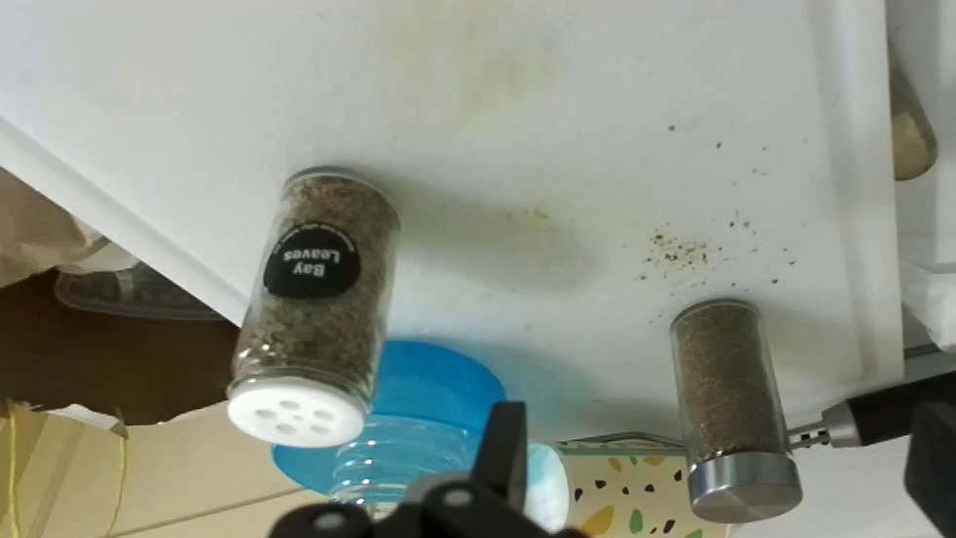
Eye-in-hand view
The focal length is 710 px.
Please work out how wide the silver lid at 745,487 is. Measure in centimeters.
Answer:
Maybe 4.2cm.
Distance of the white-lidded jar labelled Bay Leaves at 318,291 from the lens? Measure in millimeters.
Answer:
The depth is 216mm.
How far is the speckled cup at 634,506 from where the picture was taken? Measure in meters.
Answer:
0.363m.
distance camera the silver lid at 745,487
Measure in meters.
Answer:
Maybe 0.275m.
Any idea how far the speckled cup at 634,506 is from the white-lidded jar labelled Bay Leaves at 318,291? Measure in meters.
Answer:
About 0.205m.
